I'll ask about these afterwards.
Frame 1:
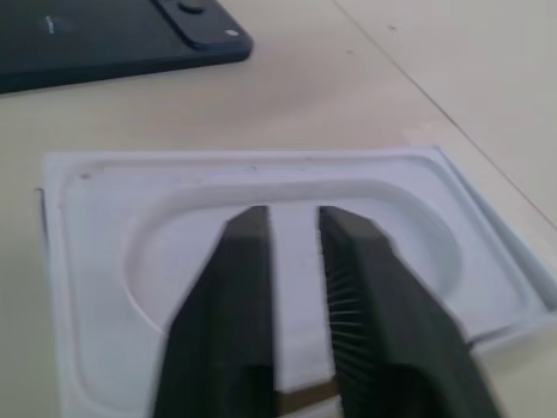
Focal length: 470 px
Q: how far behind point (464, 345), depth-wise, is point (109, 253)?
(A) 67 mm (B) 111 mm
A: (A)
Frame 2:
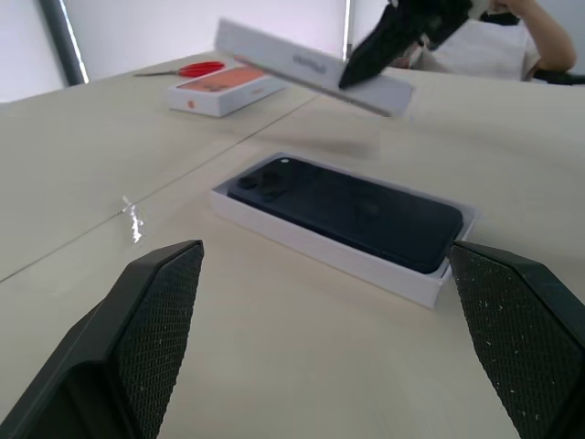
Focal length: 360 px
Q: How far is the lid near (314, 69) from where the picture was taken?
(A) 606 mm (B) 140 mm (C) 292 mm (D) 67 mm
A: (C)
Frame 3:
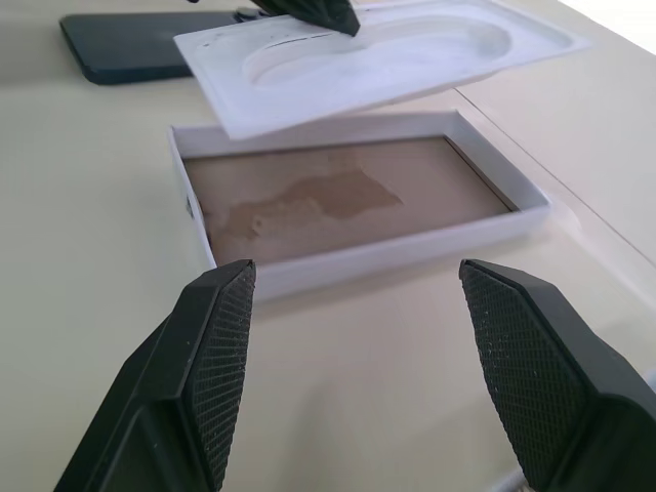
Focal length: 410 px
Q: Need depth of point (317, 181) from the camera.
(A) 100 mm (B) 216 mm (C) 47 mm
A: (B)
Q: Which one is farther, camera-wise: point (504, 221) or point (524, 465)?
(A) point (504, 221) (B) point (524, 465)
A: (A)
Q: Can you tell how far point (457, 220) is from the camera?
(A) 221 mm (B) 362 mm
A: (A)
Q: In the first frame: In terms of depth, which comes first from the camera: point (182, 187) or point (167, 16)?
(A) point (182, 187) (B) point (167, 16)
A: (A)
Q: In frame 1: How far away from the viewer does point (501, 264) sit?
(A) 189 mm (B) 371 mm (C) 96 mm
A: (A)
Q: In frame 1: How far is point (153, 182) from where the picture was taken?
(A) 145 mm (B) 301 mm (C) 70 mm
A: (A)
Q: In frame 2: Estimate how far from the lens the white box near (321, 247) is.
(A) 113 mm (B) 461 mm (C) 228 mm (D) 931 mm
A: (C)
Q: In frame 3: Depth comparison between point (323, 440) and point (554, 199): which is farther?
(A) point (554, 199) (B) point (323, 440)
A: (A)
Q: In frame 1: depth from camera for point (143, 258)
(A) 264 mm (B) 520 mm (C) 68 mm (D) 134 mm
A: (D)
